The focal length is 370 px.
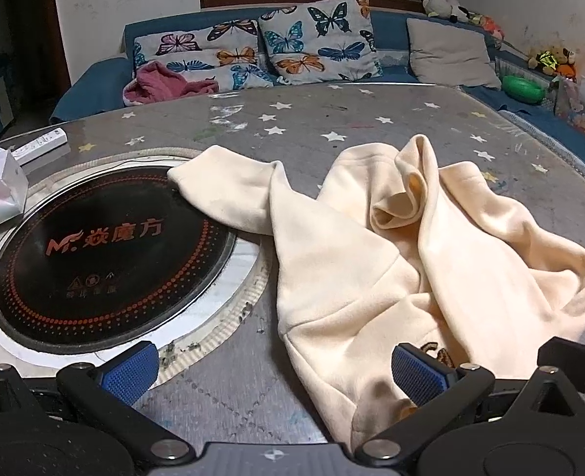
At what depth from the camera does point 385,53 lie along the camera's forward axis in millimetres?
1885

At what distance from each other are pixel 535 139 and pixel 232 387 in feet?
1.885

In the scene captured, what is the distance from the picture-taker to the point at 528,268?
221 millimetres

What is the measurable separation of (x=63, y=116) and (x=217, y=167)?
39.30 inches

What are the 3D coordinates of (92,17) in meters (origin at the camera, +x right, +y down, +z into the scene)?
(-1.033, -1.192, 1.446)

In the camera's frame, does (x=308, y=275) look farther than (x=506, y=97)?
No

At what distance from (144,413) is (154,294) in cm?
9.2

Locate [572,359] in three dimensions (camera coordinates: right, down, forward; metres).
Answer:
(0.109, 0.045, 0.103)

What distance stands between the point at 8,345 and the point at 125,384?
0.593 ft

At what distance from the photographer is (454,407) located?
7.3cm

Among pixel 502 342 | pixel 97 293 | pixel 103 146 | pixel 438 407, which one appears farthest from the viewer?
pixel 103 146

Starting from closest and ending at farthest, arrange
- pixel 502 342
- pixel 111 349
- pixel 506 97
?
pixel 502 342, pixel 111 349, pixel 506 97

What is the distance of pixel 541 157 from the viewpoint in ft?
1.408

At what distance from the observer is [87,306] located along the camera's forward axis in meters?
0.229

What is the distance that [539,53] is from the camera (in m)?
1.762

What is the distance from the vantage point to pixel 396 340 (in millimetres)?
176

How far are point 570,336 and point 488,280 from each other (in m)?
0.070

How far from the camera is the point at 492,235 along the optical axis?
0.259m

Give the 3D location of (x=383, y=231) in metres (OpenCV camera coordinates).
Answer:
(0.067, -0.005, 0.260)

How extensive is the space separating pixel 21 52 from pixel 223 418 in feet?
13.040

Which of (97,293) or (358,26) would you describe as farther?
(358,26)

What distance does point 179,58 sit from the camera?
59.25 inches

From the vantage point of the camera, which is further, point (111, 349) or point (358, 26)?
point (358, 26)
